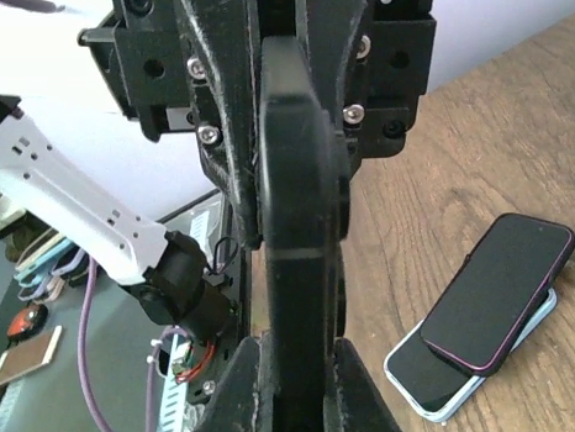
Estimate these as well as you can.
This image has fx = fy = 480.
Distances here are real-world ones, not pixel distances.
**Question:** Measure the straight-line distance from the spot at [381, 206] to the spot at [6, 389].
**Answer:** 70.4 centimeters

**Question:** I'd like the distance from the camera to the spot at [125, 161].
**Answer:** 83.3 centimeters

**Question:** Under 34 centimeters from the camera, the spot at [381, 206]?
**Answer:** no

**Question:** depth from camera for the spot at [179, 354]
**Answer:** 60.7 centimeters

